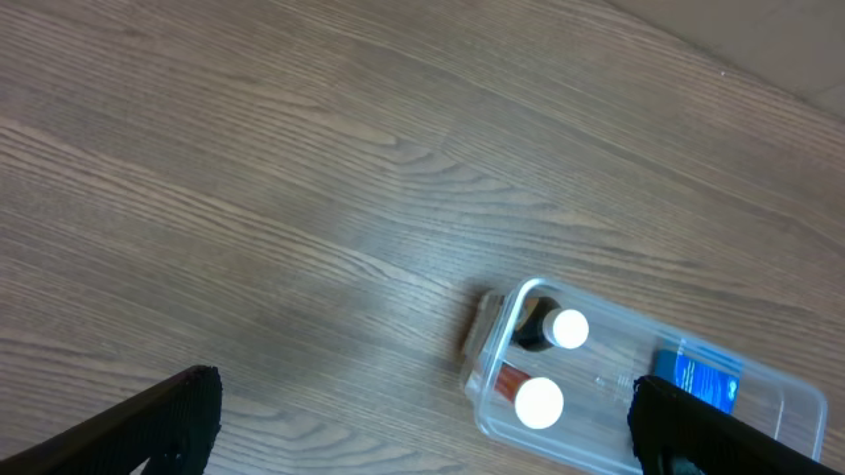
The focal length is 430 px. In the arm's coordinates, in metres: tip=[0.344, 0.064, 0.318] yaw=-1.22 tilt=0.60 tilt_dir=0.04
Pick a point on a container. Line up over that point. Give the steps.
Container: pixel (601, 404)
Where the gripper would land: (353, 309)
Offset right in the image ≈ 0.263 m
Offset up in the image ≈ -0.100 m
Image right, in the arm's axes = (cos(yaw), sin(yaw)) = (cos(-1.22), sin(-1.22)) = (0.344, -0.939)
Image up, in the arm's axes = (-sin(yaw), cos(yaw)) = (0.939, 0.344)
Move = offset right × image right + offset up × image up = 0.263 × (0.344, -0.939) + (-0.100) × (0.939, 0.344) = (-0.003, -0.281) m
Target = tip + move = (0.344, 0.064) + (-0.003, -0.281) = (0.341, -0.217) m
Distance to move = √((-0.003)² + (-0.281)²) = 0.281 m
Lined up to begin with (within 0.02 m)? 0.281 ≥ 0.02, so no
